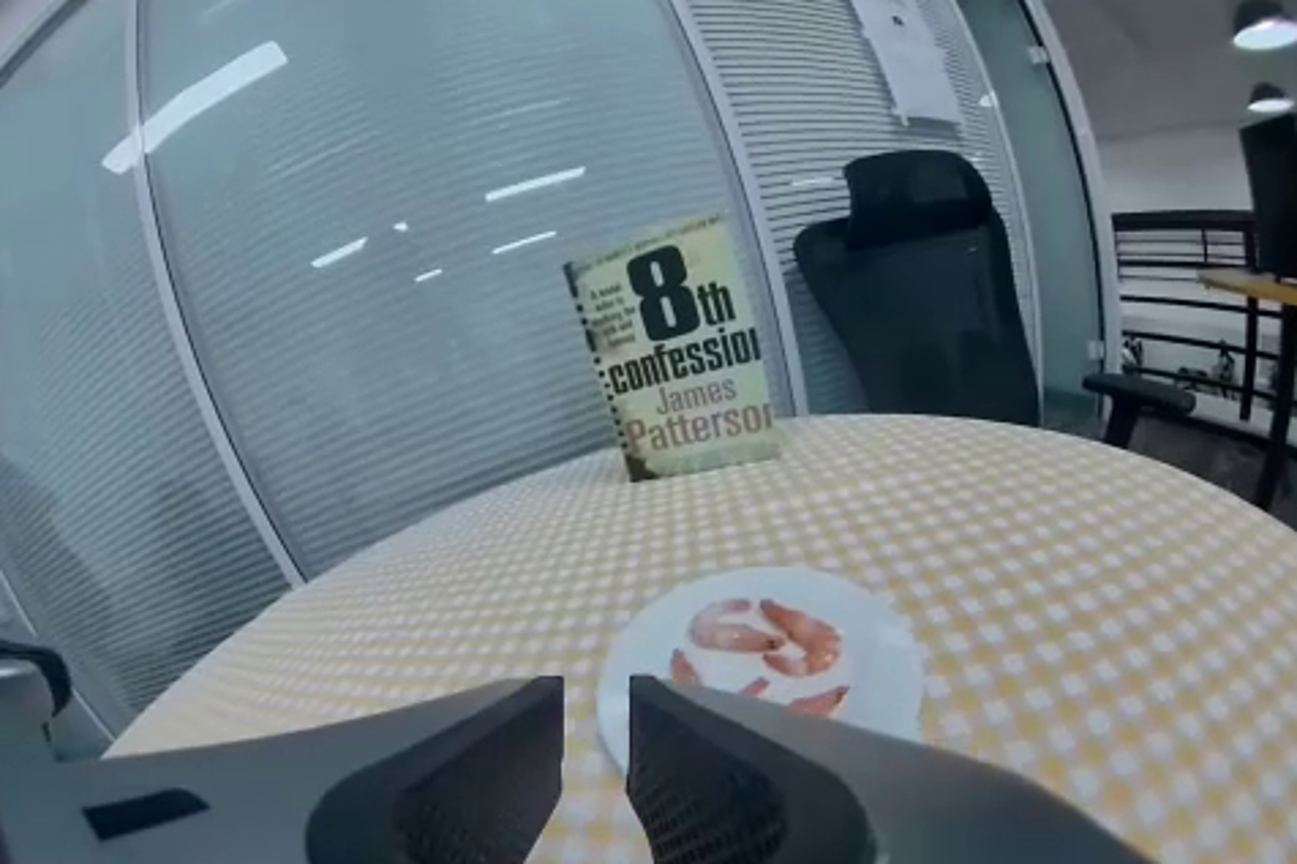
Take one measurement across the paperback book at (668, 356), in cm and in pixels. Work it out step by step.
True size: about 17.2 cm
Edge pixels: (597, 377), (759, 330)
Size in pixels = sqrt((759 - 597)^2 + (377 - 330)^2) = 169 px
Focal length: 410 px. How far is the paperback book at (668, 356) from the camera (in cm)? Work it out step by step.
Depth = focal length * true size / size in pixels = 410 * 17.2 / 169 = 41.7 cm
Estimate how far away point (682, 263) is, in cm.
36.0
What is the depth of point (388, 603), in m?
0.388
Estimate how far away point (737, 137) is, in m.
0.628
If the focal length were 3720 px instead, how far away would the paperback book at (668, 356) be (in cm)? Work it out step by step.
Depth = focal length * true size / size in pixels = 3720 * 17.2 / 169 = 378.6 cm
